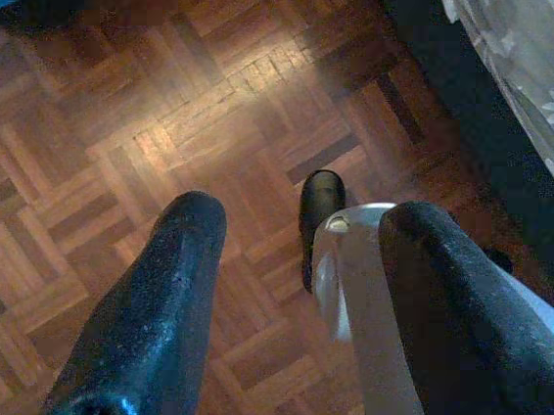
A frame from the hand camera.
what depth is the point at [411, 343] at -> ~8.7 cm.
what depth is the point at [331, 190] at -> ~60.9 cm.
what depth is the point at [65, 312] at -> ~65.4 cm.
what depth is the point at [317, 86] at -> ~62.2 cm.
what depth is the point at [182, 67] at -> ~61.4 cm.
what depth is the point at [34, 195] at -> ~63.7 cm.
